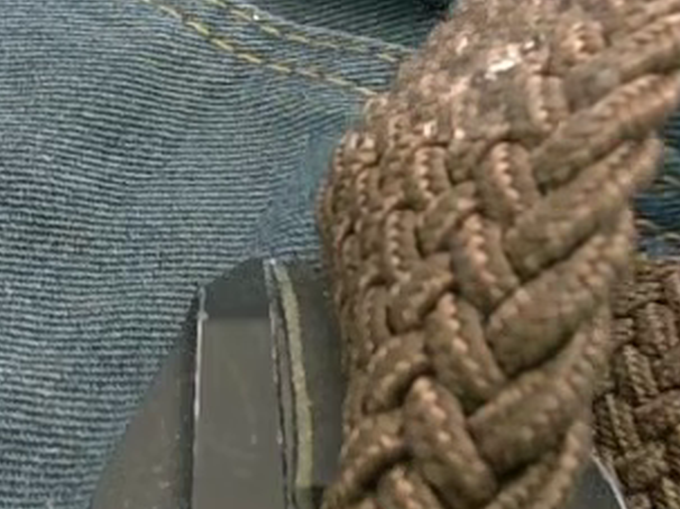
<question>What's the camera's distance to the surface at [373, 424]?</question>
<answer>about 5.8 centimetres</answer>
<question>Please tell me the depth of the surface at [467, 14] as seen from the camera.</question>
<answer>about 7.5 centimetres</answer>
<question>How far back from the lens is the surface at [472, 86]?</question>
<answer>about 6.7 centimetres</answer>
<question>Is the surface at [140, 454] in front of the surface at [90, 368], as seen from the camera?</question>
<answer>yes</answer>
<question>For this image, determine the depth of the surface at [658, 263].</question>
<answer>about 8.9 centimetres</answer>
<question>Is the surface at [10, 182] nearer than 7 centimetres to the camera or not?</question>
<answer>no</answer>
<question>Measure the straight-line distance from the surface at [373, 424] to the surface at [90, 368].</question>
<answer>about 4.7 centimetres</answer>
